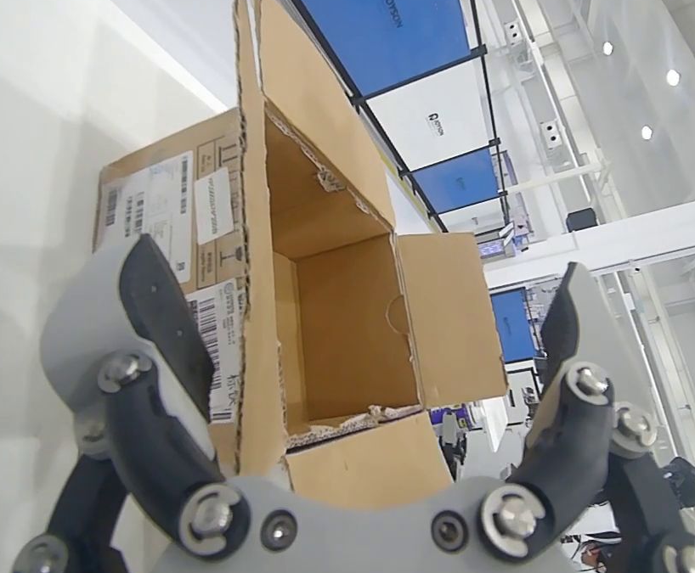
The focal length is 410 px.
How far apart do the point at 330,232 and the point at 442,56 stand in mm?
2940

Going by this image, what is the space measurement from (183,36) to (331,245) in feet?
4.550

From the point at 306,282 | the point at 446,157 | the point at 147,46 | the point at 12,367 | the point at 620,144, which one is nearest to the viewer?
the point at 12,367

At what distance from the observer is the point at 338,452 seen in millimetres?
266

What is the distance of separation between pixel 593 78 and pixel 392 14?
21.152 feet

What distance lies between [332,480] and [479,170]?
15.387 feet

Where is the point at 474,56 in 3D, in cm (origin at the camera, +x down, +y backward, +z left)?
(-173.9, -285.6, -95.9)

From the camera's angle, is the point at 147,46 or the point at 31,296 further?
the point at 147,46

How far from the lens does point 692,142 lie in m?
5.593

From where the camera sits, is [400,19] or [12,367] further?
[400,19]

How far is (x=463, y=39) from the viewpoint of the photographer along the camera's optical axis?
8.869ft

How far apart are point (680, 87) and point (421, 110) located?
5380 mm

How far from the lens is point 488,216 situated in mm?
5955

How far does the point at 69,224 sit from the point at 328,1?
265.5cm

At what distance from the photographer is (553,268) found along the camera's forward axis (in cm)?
640.0

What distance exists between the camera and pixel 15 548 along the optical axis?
24.0 cm

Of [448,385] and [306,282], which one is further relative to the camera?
[306,282]

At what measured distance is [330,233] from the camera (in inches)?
20.21

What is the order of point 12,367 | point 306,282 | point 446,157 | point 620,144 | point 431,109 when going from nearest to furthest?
point 12,367
point 306,282
point 431,109
point 446,157
point 620,144

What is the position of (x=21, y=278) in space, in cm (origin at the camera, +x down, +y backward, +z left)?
(-0.5, -27.0, 21.6)

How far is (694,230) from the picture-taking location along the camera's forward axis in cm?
527.5

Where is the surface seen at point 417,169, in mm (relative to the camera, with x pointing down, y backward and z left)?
(-1277, -4303, -768)

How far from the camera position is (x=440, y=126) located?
3603 mm
